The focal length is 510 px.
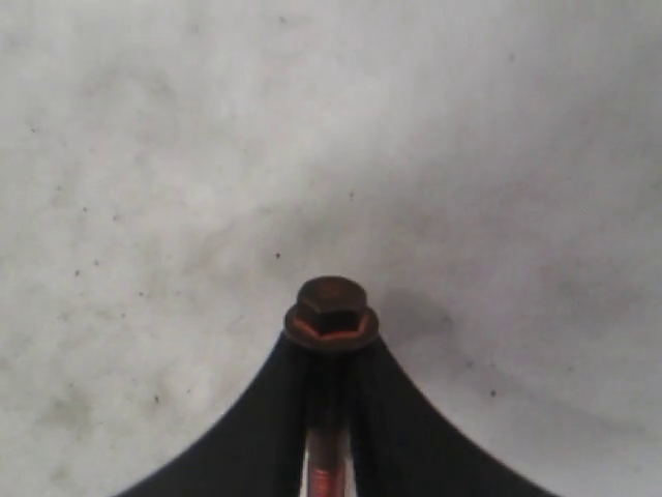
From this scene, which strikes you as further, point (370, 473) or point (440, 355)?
point (440, 355)

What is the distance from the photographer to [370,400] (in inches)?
3.38

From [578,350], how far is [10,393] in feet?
0.588

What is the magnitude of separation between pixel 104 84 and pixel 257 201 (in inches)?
2.09

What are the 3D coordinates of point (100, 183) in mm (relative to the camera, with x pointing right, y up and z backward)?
(-66, 12, -145)

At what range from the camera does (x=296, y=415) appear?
8.2cm

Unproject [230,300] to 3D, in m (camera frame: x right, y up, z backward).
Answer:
(-0.028, -0.021, -0.140)

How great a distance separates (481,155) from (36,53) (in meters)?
0.124

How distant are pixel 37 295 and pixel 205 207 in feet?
0.230

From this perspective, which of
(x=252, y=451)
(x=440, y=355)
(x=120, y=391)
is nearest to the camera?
(x=252, y=451)

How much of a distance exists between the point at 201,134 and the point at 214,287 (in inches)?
1.65

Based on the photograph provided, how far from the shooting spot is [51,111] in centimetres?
14.5

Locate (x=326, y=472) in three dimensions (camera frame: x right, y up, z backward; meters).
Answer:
(-0.001, -0.055, -0.114)

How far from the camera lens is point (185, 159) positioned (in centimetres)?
13.5

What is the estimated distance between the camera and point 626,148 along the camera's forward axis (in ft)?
0.335

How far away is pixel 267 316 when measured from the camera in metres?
0.137

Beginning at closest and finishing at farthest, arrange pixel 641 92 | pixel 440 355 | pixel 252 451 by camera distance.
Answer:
pixel 252 451 < pixel 641 92 < pixel 440 355

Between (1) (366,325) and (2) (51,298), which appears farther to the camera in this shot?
(2) (51,298)

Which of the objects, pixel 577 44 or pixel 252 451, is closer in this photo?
pixel 252 451

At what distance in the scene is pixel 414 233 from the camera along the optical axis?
0.120 metres

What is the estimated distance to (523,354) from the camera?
0.387 ft

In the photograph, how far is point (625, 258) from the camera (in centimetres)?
10.7
